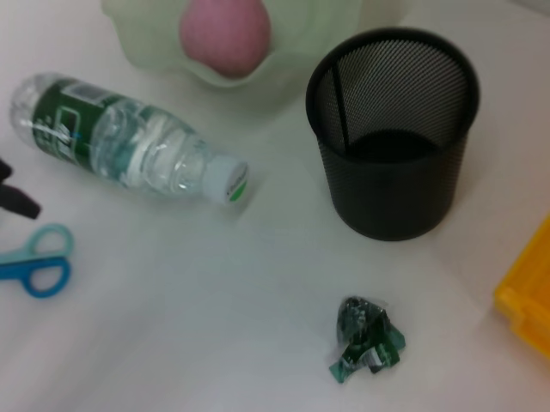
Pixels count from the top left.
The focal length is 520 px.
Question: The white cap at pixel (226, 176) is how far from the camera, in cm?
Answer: 32.5

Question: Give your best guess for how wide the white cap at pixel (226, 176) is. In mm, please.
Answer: 28

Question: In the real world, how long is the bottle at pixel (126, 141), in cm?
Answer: 17.9

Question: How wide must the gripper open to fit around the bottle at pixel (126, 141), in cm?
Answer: 5.6

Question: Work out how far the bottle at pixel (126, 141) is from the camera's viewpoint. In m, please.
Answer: 0.338

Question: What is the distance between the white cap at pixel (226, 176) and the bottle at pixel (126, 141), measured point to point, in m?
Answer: 0.071

